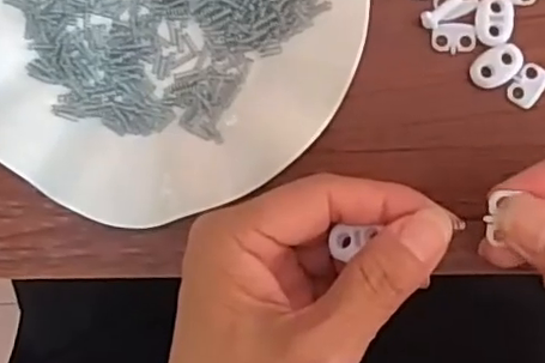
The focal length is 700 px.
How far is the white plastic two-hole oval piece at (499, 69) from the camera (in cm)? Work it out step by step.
Endpoints: (469, 77), (523, 56)
True size ≈ 2.5 cm
Size in the image = √((523 − 469)² + (77 − 56)²) = 58 px
Depth = focal length × true size ÷ size in the image = 700 × 2.5 ÷ 58 = 30.2 cm
